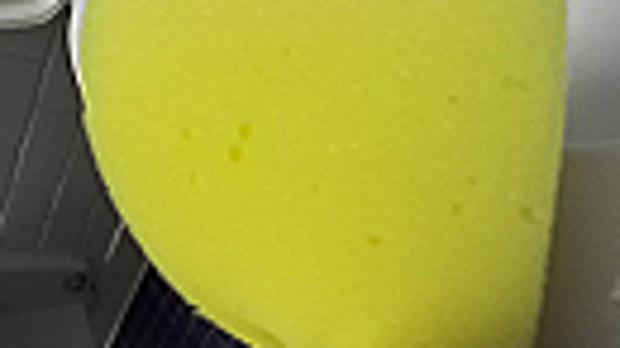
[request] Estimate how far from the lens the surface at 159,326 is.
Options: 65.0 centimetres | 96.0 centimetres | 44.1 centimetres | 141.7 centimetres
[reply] 96.0 centimetres
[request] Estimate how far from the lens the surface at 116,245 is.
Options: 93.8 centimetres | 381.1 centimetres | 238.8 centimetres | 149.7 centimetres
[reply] 93.8 centimetres
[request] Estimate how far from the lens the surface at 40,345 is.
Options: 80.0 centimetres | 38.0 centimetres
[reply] 80.0 centimetres
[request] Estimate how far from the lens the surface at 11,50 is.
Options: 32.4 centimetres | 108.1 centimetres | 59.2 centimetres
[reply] 59.2 centimetres
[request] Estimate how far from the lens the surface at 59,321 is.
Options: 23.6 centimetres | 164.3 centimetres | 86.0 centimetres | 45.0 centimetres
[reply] 86.0 centimetres
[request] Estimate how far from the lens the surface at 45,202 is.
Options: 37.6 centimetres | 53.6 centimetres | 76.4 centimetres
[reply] 76.4 centimetres
